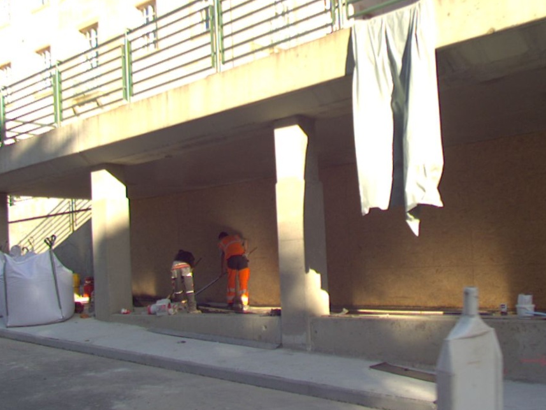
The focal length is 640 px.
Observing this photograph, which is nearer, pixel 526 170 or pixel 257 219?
pixel 526 170

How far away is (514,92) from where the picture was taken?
25.0 feet

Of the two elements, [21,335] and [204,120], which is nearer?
[204,120]

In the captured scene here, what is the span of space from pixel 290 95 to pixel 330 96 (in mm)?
506

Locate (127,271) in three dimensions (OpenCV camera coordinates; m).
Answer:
(-2.39, 1.08, 10.55)

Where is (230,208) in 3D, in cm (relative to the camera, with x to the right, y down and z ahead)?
(-93, 8, 1419)

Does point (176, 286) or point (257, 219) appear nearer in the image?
point (176, 286)

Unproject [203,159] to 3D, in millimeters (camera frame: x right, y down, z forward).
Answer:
(-1190, -763, 11021)

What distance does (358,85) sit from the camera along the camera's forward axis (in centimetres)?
644

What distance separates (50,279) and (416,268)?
244 inches

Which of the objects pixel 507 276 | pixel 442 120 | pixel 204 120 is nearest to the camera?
pixel 442 120

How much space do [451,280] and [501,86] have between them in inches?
164

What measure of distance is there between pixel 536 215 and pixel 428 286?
2196 millimetres

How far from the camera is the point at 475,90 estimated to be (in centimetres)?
747

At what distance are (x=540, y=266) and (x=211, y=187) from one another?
286 inches

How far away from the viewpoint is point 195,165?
11.5 m

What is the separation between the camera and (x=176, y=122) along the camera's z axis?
8.60 meters

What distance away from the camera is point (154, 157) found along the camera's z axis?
388 inches

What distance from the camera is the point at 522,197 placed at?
9876mm

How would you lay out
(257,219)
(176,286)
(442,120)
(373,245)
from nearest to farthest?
(442,120) → (373,245) → (176,286) → (257,219)

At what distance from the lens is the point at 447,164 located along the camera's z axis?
5.96 meters

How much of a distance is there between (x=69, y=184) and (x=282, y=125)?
21.6ft

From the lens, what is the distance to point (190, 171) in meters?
12.1
